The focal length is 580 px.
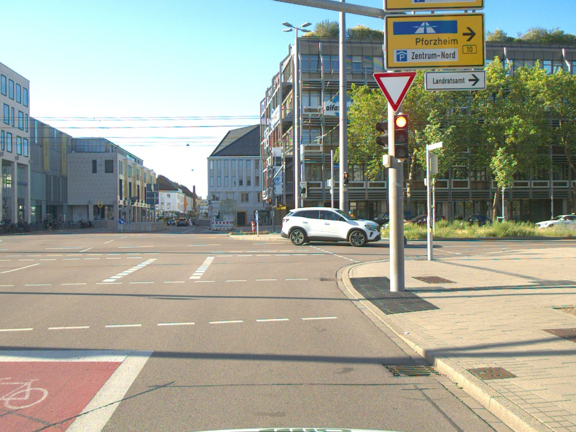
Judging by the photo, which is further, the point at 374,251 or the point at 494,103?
the point at 494,103

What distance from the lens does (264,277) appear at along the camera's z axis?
13.6 meters

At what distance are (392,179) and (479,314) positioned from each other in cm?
5961

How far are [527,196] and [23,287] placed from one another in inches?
2655

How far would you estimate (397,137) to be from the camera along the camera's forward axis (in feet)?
184

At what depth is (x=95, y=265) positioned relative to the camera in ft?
55.9

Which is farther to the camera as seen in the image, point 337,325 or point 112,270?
point 112,270

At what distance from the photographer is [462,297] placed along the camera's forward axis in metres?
10.2

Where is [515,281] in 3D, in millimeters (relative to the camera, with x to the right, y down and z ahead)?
(4785, 1316, 12369)

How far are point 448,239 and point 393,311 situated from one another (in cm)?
2141

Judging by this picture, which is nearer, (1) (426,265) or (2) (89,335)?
(2) (89,335)

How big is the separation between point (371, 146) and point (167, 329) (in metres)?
52.9

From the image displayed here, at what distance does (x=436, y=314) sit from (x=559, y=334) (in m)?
1.95

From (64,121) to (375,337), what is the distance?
29693 mm

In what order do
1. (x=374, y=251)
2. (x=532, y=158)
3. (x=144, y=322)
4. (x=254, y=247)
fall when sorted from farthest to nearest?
(x=532, y=158) → (x=254, y=247) → (x=374, y=251) → (x=144, y=322)

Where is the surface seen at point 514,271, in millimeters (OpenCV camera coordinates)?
(5427, 1284, 14093)

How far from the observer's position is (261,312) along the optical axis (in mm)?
8895

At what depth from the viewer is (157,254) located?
2098cm

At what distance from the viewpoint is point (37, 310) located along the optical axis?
29.4ft

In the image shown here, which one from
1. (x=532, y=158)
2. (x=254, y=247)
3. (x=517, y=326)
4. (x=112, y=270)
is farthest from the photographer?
(x=532, y=158)

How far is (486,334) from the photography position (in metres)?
7.22

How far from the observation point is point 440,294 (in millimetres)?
10689

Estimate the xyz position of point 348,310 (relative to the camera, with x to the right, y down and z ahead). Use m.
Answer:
(0.95, 1.42, 9.16)
